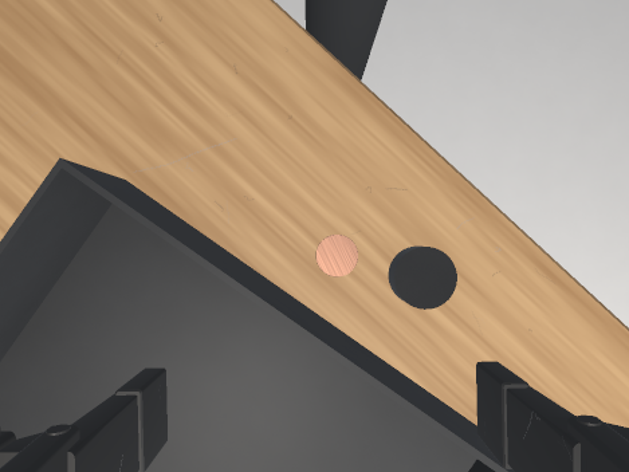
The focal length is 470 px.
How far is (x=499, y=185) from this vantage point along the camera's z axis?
107.3 centimetres

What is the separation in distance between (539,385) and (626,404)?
0.169 feet

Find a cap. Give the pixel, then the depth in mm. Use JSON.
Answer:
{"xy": [423, 276], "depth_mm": 249}

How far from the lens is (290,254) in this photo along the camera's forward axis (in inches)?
10.58

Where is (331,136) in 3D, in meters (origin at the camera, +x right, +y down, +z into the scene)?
(0.010, -0.058, 0.270)

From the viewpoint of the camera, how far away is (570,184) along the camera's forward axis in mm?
1075

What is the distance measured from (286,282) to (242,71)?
0.406 ft

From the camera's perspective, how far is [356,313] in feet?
0.882

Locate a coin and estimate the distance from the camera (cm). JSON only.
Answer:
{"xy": [337, 255], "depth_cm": 26.7}

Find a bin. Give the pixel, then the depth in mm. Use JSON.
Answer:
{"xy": [158, 307], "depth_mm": 265}

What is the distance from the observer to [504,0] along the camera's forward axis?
107.7 centimetres

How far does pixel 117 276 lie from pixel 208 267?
0.095 metres

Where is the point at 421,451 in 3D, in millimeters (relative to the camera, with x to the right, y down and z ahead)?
(61, 122, 266)

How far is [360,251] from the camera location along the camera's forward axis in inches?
10.60

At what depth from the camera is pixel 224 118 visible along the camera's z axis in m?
0.269

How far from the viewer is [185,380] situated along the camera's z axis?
264mm

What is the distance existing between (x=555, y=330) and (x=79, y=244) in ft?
0.900
